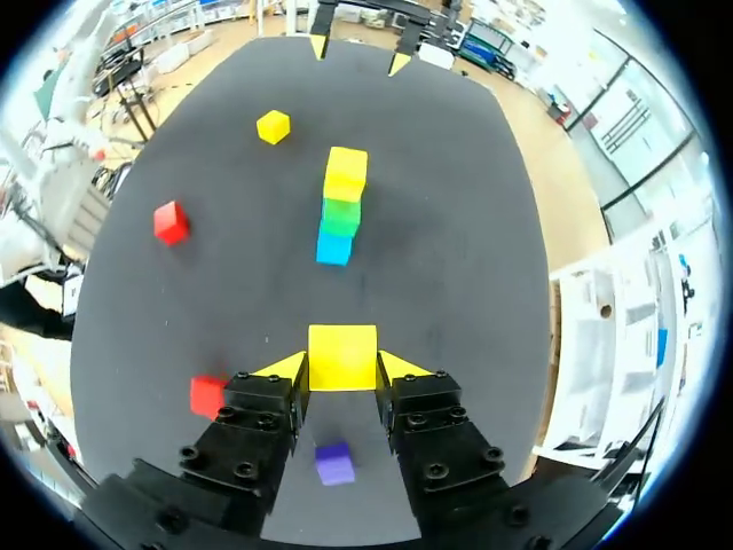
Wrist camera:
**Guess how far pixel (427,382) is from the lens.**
78 mm

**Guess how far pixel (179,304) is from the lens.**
202 mm

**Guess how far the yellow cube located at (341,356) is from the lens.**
105 mm

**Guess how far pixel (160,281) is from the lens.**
204 mm

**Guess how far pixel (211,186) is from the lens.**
246 mm

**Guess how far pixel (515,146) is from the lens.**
377 mm

